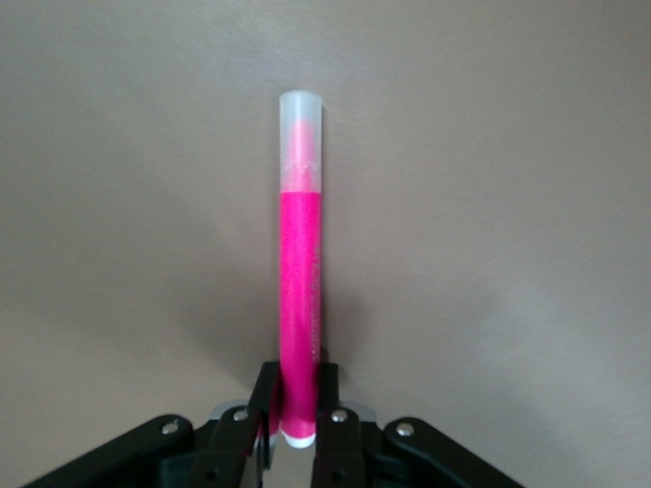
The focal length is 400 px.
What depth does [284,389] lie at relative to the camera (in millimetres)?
145

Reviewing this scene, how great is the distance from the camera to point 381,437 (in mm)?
115

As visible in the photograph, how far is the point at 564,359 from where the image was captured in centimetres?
15.4

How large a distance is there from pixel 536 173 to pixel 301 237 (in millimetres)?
91

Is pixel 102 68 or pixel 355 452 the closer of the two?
pixel 355 452

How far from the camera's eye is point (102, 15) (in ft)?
0.472

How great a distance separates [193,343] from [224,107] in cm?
9.3

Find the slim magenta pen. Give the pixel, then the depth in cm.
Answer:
(300, 264), 14.0 cm

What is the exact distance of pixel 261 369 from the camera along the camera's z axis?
15.0 centimetres

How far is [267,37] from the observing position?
144 millimetres

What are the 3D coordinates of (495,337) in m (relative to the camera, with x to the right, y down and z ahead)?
(0.066, 0.036, 0.154)

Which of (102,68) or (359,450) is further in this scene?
(102,68)

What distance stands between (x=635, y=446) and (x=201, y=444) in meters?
0.168

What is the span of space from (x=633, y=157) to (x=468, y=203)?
2.49 inches

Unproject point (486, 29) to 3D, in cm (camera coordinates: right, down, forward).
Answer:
(5.8, -7.8, 14.2)

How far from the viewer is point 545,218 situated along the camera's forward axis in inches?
5.85

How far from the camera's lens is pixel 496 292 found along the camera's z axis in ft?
0.499

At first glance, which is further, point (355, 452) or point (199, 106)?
point (199, 106)
